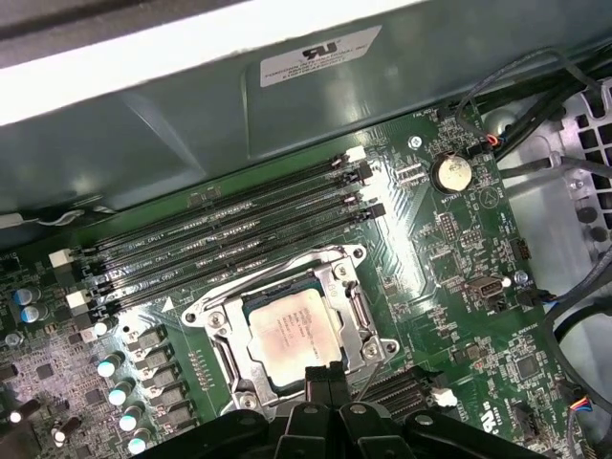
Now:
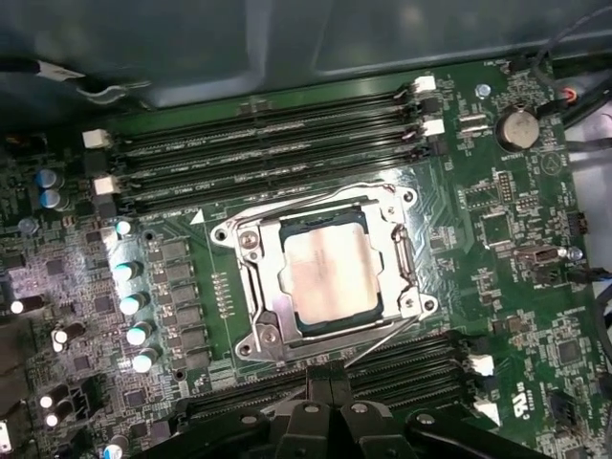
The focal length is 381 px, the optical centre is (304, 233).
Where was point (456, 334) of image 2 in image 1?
[419, 370]
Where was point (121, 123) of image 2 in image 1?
[84, 232]
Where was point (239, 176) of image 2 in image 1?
[199, 261]
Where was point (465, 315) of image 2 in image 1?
[426, 350]
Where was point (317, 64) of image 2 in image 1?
[251, 150]
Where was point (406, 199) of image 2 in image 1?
[357, 255]
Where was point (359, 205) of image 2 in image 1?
[312, 270]
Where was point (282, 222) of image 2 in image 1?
[244, 297]
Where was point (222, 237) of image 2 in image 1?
[192, 319]
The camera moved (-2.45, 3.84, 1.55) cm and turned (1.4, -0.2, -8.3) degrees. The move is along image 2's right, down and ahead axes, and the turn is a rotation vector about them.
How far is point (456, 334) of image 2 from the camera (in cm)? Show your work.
Match in image 1: (419, 370)
Lens distortion: small
Without the rotation = (419, 370) rotated by (-1.4, 0.2, 8.3) degrees = (400, 396)
Disparity in y = 396 - 334 = 62 px
Pixels from centre = 396 - 233 = 163 px
Depth = (focal length * move down - pixels from centre * move ahead) / disparity = (381 * 3.84 - 163 * 1.55) / 62 = (1463.04 - 252.65) / 62 = 1210.39 / 62 = 19.5 cm
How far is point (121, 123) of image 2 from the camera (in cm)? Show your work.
Match in image 1: (84, 232)
Lens distortion: small
Without the rotation = (84, 232) rotated by (-1.4, 0.2, 8.3) degrees = (88, 210)
Disparity in y = 210 - 123 = 87 px
Pixels from centre = 210 - 233 = -23 px
Depth = (focal length * move down - pixels from centre * move ahead) / disparity = (381 * 3.84 - (-23) * 1.55) / 87 = (1463.04 - (-35.65)) / 87 = 1498.69 / 87 = 17.2 cm
